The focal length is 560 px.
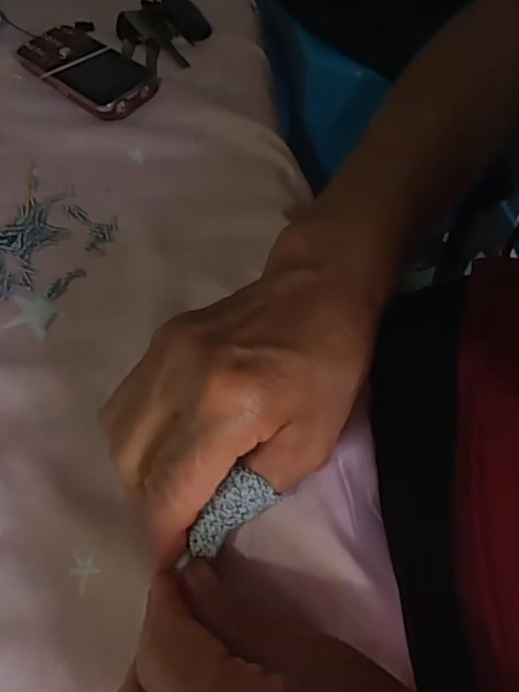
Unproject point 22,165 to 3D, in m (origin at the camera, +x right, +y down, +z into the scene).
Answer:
(-0.163, -0.124, 0.363)

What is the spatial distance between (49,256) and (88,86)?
14.5 centimetres

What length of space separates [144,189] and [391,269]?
0.608 ft

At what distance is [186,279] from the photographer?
1.007 feet

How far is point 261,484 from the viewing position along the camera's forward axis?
22.5 cm

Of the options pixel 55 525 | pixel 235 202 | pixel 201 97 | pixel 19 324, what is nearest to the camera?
pixel 55 525

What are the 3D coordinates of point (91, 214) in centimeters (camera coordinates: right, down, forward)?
(-10.5, -8.3, 33.8)

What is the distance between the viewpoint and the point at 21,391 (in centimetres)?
28.1

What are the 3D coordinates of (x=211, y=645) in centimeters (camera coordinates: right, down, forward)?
(-1.5, 8.7, 17.8)

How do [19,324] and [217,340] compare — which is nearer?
[217,340]

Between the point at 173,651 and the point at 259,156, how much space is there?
283 mm

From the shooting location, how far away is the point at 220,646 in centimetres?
17.8

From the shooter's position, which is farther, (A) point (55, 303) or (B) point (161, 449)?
(A) point (55, 303)

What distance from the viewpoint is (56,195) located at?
1.136ft

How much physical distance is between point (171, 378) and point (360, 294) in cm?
8.7

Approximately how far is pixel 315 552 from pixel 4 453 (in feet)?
0.479

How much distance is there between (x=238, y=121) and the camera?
0.369 metres

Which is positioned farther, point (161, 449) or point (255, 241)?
point (255, 241)

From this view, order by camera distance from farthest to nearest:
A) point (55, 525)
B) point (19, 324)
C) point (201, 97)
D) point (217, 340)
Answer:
point (201, 97), point (19, 324), point (55, 525), point (217, 340)

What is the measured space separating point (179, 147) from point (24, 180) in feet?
0.348

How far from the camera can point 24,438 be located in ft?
0.875

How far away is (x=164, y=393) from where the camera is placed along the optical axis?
208mm

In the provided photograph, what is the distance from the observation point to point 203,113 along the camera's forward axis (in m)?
0.374
